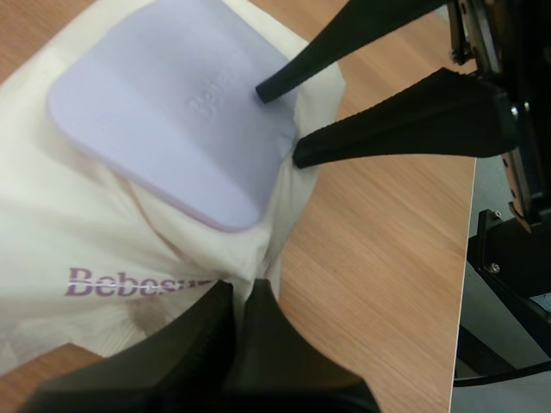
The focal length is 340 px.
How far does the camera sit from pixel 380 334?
0.199 m

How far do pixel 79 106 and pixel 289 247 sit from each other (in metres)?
0.134

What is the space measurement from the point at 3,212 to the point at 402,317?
0.685 ft

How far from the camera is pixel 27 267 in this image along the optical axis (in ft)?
0.299

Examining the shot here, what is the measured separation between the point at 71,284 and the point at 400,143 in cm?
11.4

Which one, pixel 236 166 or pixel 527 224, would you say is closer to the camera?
pixel 236 166

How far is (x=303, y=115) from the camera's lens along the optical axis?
154 mm

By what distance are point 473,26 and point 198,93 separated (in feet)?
0.291

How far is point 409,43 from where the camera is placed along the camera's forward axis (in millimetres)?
445

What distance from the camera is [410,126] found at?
11.2 centimetres

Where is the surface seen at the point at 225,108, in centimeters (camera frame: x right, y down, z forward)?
(-1.9, -3.3, 11.5)

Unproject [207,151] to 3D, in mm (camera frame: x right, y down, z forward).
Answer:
(-23, -17, 103)

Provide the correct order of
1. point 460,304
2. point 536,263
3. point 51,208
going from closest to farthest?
point 51,208
point 460,304
point 536,263

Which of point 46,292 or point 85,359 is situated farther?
point 85,359

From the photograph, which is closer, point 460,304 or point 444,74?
point 444,74

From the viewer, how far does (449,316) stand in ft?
0.774

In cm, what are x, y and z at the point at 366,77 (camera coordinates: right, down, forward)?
(8.7, -13.1, 34.1)

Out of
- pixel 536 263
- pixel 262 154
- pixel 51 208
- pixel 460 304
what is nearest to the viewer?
pixel 51 208

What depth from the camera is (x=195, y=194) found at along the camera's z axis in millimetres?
97

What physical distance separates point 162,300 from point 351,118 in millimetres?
96

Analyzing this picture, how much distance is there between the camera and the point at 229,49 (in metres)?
0.130

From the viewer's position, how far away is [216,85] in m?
0.117

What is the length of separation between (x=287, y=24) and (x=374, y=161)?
15.6cm
